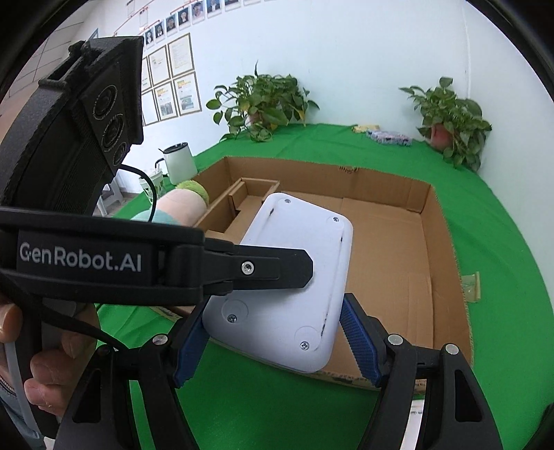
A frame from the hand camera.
Seen from the camera, the spot at (380, 314) lies at a depth of 22.9 cm.
In camera coordinates, the spot at (264, 422) has a depth of 15.4 cm.
The cardboard box seen at (425, 197) is at a depth of 33.0 cm.
The vector from the spot at (321, 325) to the cardboard box seen at (425, 197) has a length of 37.3 cm.
Comparing the spot at (213, 177) with the spot at (359, 127), the nearer to the camera is the spot at (213, 177).
